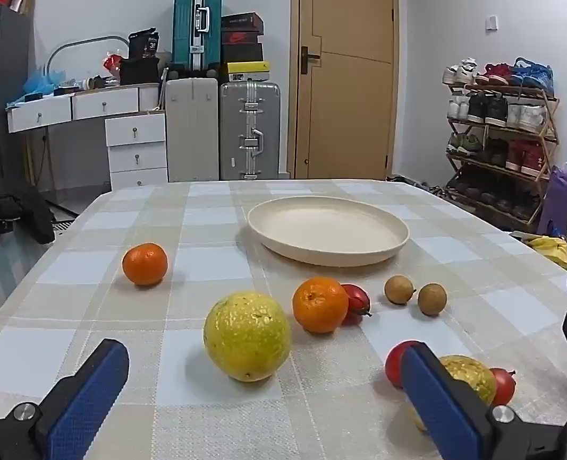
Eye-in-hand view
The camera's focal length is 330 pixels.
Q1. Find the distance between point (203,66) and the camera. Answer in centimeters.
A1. 197.7 cm

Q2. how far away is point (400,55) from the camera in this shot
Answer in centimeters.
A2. 310.9 cm

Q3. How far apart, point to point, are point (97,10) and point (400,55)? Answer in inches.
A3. 120.6 in

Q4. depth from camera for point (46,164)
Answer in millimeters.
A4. 2220 mm

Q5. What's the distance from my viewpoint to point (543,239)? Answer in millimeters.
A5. 841 mm

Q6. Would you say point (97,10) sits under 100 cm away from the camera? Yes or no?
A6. no

